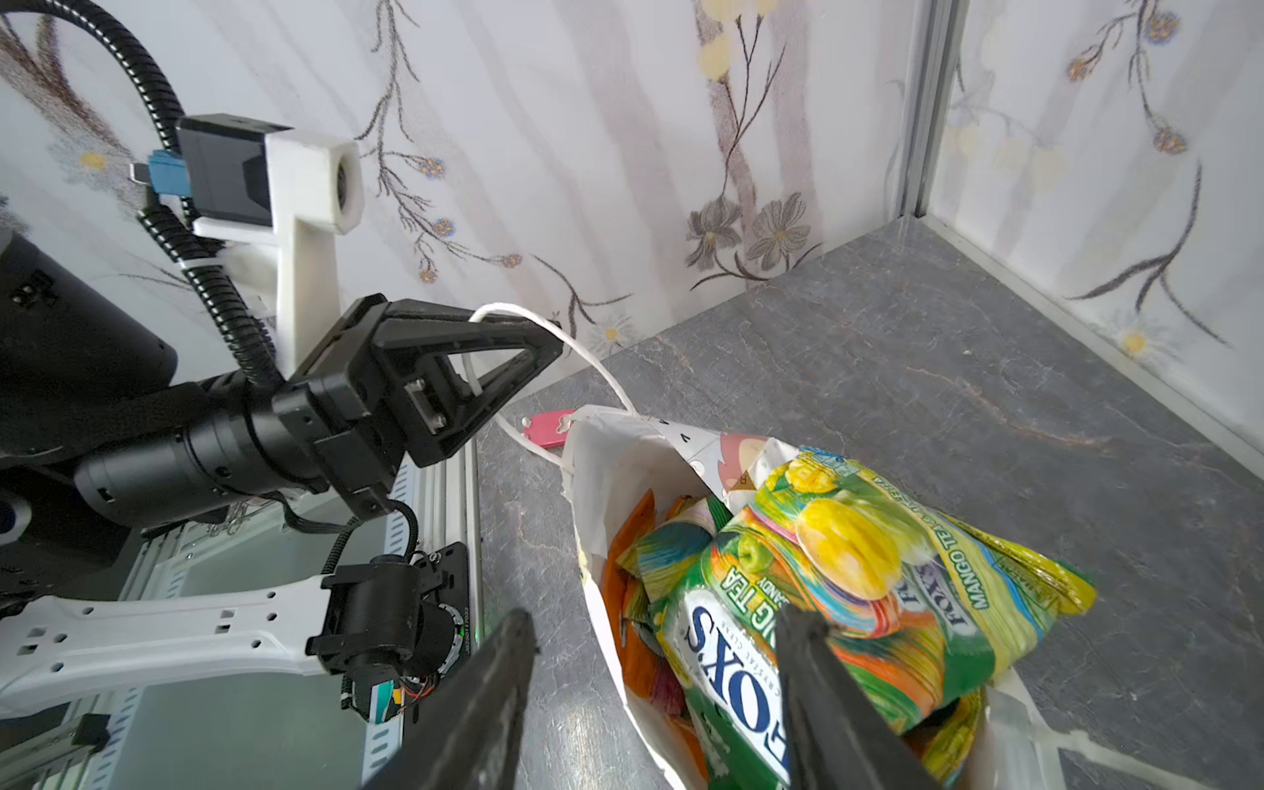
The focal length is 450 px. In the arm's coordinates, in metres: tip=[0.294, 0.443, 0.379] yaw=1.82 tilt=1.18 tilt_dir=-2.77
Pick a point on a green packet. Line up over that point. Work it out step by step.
Green packet: at (937, 599)
Where the gripper would land: (729, 706)
Offset right in the image ≈ 0.086 m
Offset up in the image ≈ 0.026 m
Image right, in the arm's axes = (cos(yaw), sin(yaw)) = (cos(1.82), sin(1.82)) = (-0.247, 0.969)
Image up, in the arm's axes = (-sin(yaw), cos(yaw)) = (-0.969, -0.247)
Move = offset right · image right + offset up · image up = 0.086 · (-0.247, 0.969) + 0.026 · (-0.969, -0.247) = (-0.046, 0.077) m
Goal = tip + move = (0.294, 0.443) + (-0.046, 0.077) = (0.248, 0.520) m
Length of the move = √((-0.046)² + 0.077²) = 0.090 m
Already lined up (within 0.02 m)? 0.090 ≥ 0.02, so no
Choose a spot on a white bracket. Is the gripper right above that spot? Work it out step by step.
White bracket: at (283, 267)
Where the gripper would land: (729, 706)
Offset right in the image ≈ -0.132 m
Offset up in the image ≈ 0.118 m
Image right, in the arm's axes = (cos(yaw), sin(yaw)) = (cos(1.82), sin(1.82)) = (-0.247, 0.969)
Image up, in the arm's axes = (-sin(yaw), cos(yaw)) = (-0.969, -0.247)
Move = offset right · image right + offset up · image up = -0.132 · (-0.247, 0.969) + 0.118 · (-0.969, -0.247) = (-0.082, -0.157) m
Goal = tip + move = (0.294, 0.443) + (-0.082, -0.157) = (0.212, 0.286) m
Length of the move = √((-0.082)² + (-0.157)²) = 0.177 m
Lined up (within 0.02 m)? 0.177 ≥ 0.02, so no
